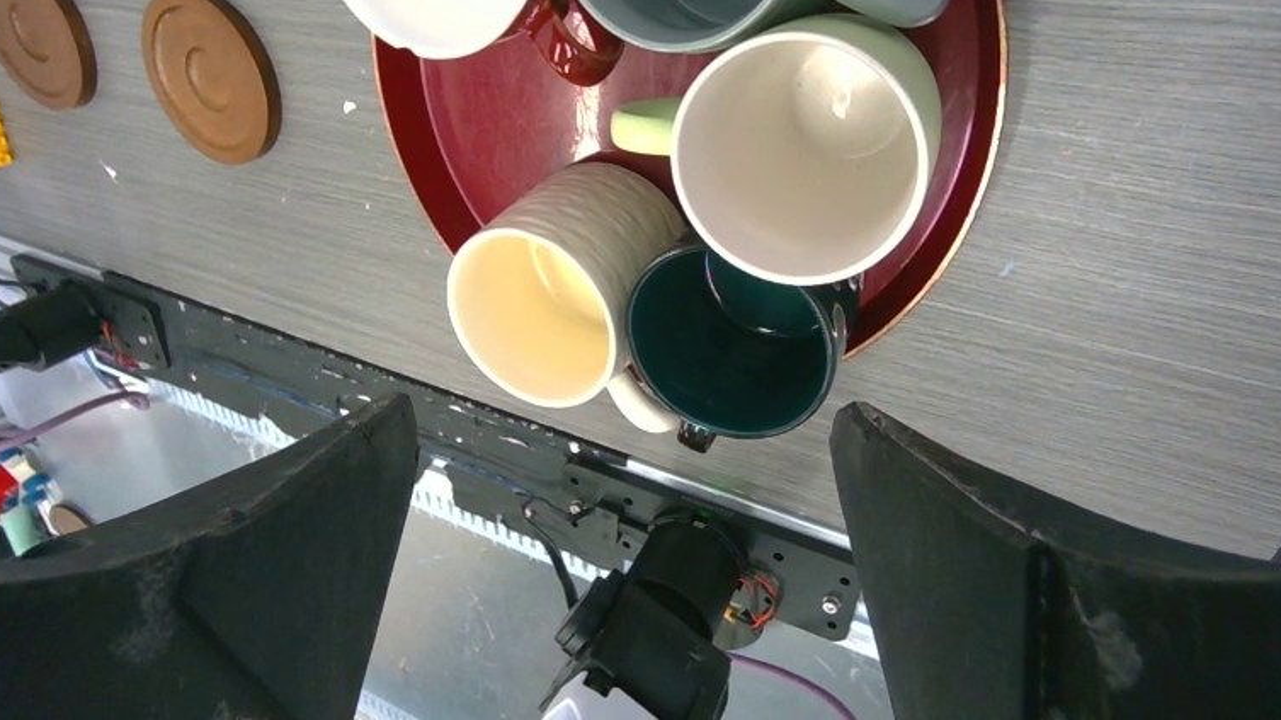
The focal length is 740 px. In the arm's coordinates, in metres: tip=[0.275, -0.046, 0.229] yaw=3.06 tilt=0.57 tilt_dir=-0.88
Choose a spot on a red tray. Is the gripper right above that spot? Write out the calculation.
Red tray: pixel (494, 123)
Where the gripper would land: (795, 197)
Error right in the picture: about -0.179 m
Error up in the picture: about -0.004 m
Picture right, in the arm's axes = (cos(yaw), sin(yaw)) = (cos(3.06), sin(3.06)) = (-0.997, 0.082)
Picture up, in the arm's axes = (-sin(yaw), cos(yaw)) = (-0.082, -0.997)
Move = error right * picture right + error up * picture up = -0.179 * (-0.997, 0.082) + (-0.004) * (-0.082, -0.997) = (0.179, -0.011) m
Target = tip + move = (0.275, -0.046) + (0.179, -0.011) = (0.454, -0.057) m
Length of the move = sqrt(0.179^2 + (-0.011)^2) = 0.179 m
Lined up (within 0.02 m)? 0.179 >= 0.02, so no
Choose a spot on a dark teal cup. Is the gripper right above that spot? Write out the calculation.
Dark teal cup: pixel (734, 336)
Where the gripper would land: (795, 197)
Error right in the picture: about -0.033 m
Error up in the picture: about -0.090 m
Picture right, in the arm's axes = (cos(yaw), sin(yaw)) = (cos(3.06), sin(3.06)) = (-0.997, 0.082)
Picture up, in the arm's axes = (-sin(yaw), cos(yaw)) = (-0.082, -0.997)
Move = error right * picture right + error up * picture up = -0.033 * (-0.997, 0.082) + (-0.090) * (-0.082, -0.997) = (0.040, 0.087) m
Target = tip + move = (0.275, -0.046) + (0.040, 0.087) = (0.315, 0.041) m
Length of the move = sqrt(0.040^2 + 0.087^2) = 0.096 m
Lined up (within 0.02 m)? 0.096 >= 0.02, so no
